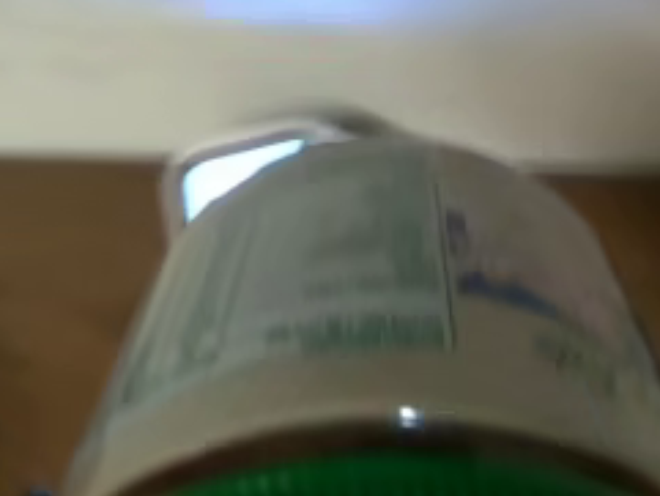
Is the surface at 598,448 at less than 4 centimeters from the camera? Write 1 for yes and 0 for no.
0
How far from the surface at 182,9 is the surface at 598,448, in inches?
~16.0 inches.
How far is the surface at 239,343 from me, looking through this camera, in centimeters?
~7.3 centimeters.
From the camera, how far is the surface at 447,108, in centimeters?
~47.5 centimeters.
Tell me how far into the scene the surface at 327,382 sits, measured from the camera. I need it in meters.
~0.067 meters.
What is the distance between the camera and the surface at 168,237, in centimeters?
~52.6 centimeters.
